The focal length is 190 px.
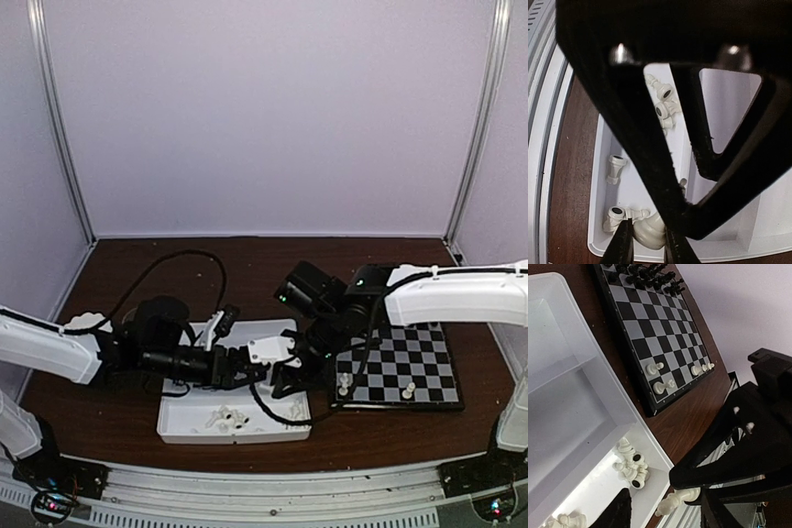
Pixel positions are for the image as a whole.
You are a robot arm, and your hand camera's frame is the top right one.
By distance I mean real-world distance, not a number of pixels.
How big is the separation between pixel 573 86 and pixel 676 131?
0.424 feet

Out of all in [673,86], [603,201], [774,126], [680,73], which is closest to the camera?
[774,126]

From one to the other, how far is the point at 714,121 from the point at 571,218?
19.6 cm

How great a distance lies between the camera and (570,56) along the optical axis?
3.7 centimetres

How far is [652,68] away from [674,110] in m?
0.06

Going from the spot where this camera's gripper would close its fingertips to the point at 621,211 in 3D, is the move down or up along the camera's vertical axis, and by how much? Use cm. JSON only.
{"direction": "down", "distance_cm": 2.8}

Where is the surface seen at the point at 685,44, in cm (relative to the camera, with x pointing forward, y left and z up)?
(3.1, -0.5, 1.5)

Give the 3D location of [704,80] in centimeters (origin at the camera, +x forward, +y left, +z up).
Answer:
(20.6, -5.2, 6.0)

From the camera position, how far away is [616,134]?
1.88 inches

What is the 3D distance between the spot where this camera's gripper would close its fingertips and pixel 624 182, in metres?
0.10

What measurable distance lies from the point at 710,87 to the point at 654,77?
0.213 ft

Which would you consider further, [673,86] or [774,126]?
[673,86]

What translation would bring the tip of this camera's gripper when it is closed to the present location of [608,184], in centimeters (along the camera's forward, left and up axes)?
(9.3, 4.8, -0.1)

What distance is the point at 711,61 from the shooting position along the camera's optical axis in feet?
0.10

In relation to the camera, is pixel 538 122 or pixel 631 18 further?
pixel 538 122

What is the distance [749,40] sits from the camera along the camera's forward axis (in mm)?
26

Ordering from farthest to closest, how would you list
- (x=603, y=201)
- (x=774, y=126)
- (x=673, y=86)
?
(x=673, y=86)
(x=603, y=201)
(x=774, y=126)

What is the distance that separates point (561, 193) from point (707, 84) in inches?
8.29

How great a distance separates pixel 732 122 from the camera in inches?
7.97

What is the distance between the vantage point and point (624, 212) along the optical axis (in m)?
0.18

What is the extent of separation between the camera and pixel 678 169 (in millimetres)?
193

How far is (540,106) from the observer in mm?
193

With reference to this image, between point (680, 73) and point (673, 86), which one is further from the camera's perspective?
point (673, 86)

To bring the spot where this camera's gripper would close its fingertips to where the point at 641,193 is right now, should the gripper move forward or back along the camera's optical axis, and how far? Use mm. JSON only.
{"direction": "forward", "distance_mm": 95}

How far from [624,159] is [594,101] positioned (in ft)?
0.48

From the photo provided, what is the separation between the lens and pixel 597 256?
17.8 centimetres

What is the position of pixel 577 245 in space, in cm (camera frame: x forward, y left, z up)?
(17.8, 9.5, -13.5)
